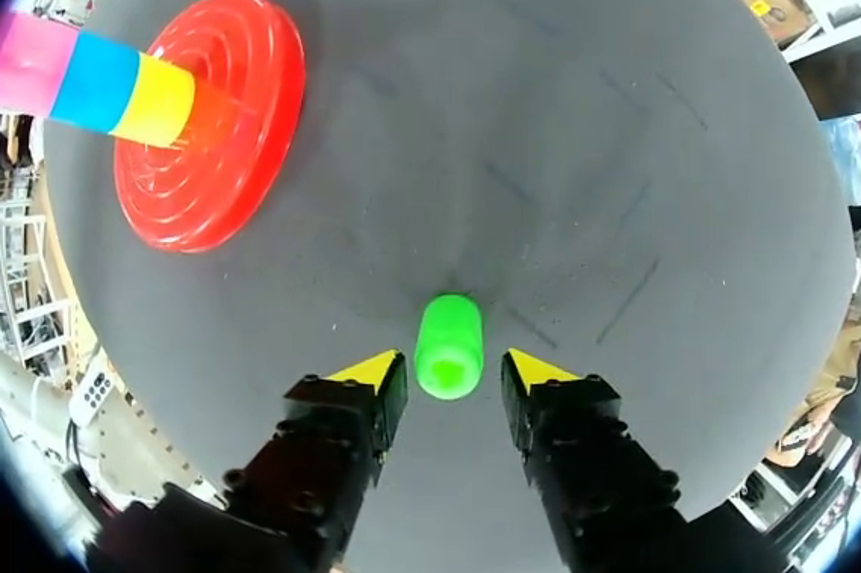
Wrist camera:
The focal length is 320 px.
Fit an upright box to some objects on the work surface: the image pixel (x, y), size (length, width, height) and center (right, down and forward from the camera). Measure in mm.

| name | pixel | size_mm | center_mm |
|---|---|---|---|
| green plastic cup | [450, 345] | [26, 24, 55] | [9, 21, 133] |

